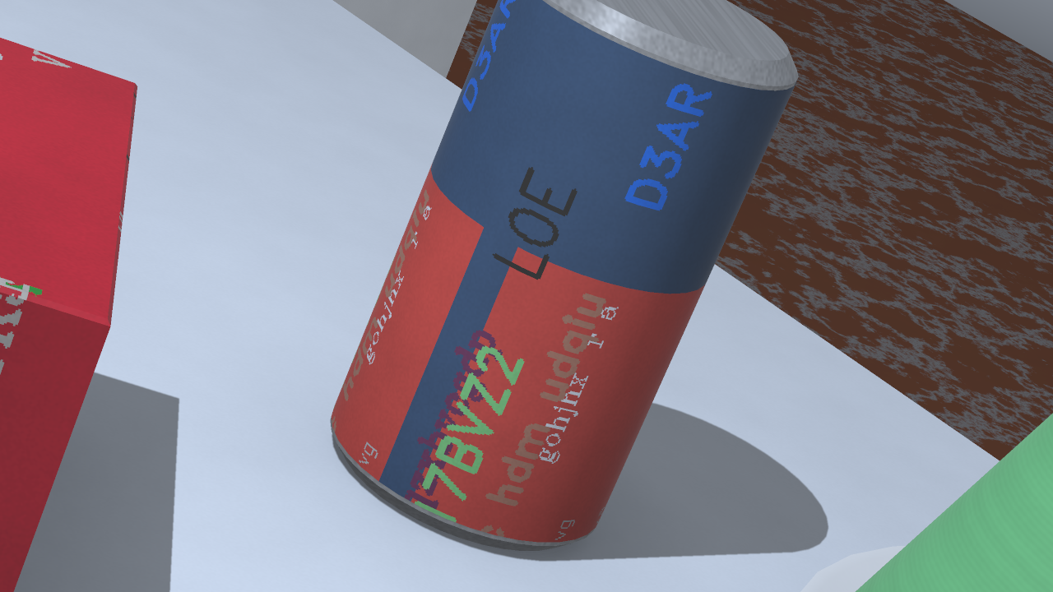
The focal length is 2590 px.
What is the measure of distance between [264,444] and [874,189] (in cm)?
338.0

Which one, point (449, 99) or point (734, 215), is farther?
point (449, 99)

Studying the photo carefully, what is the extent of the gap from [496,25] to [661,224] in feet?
0.181

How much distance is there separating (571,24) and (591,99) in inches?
0.62

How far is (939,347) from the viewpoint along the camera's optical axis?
330.4cm

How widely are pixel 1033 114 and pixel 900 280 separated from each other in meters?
1.443

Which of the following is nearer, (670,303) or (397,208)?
(670,303)

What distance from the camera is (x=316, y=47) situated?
0.867 m

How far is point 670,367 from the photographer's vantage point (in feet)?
2.356

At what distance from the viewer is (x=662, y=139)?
1.749ft

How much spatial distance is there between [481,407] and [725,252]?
9.118 feet

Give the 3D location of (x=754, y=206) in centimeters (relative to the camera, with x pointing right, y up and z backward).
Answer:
(31.4, 12.3, -356.3)

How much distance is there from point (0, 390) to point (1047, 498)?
0.221m

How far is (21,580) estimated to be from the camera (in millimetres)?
482

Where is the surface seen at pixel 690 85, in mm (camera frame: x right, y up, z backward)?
(34, 43, -529)

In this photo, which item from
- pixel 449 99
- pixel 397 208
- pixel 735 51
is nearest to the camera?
pixel 735 51

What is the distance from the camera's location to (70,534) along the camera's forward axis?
504mm

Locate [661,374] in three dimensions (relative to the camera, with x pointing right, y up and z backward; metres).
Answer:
(0.030, -0.017, -0.572)

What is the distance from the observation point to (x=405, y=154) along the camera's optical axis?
80.0 centimetres

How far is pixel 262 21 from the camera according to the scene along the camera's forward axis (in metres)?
0.870

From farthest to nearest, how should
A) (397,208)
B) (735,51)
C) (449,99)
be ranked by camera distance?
(449,99)
(397,208)
(735,51)

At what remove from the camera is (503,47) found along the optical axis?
545mm

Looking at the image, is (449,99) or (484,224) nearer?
(484,224)
